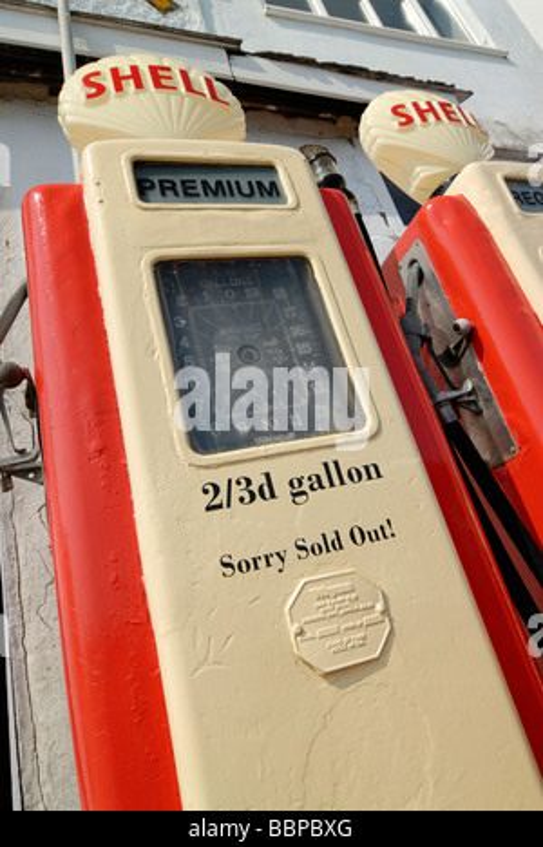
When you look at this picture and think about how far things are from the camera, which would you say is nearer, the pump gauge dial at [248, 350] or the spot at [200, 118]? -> The pump gauge dial at [248, 350] is closer to the camera.
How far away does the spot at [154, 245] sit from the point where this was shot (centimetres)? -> Roughly 150 cm from the viewpoint.
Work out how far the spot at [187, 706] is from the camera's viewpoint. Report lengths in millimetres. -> Estimated at 1217 mm.
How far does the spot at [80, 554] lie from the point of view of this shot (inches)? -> 52 in.
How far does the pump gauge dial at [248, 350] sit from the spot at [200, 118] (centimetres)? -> 73 cm or so.
